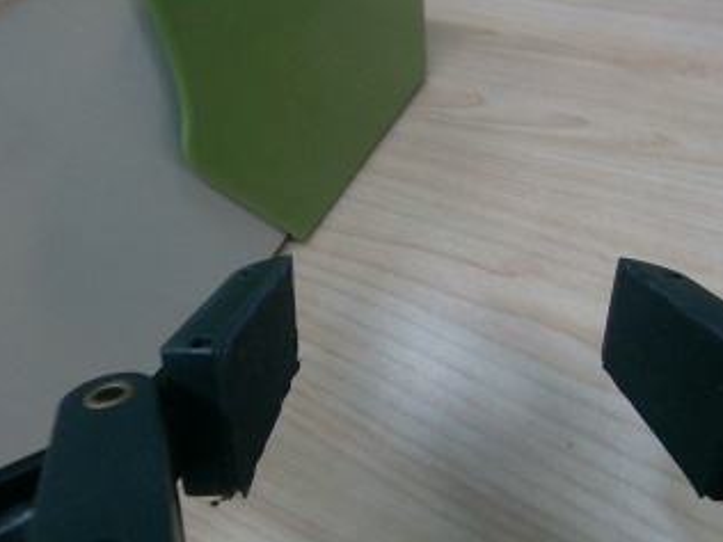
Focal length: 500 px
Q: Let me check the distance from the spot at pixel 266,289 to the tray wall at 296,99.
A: about 9.6 cm
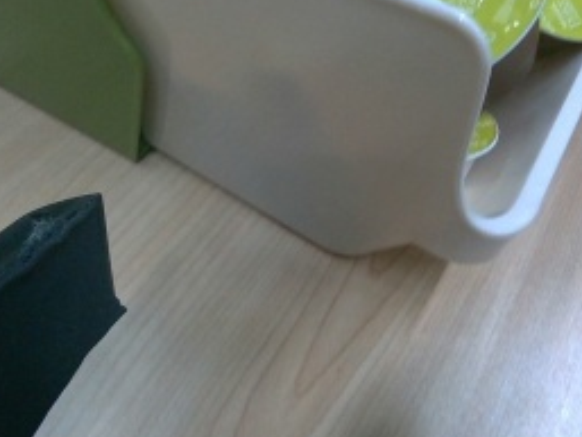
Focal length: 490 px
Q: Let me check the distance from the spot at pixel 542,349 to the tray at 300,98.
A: about 11.7 cm
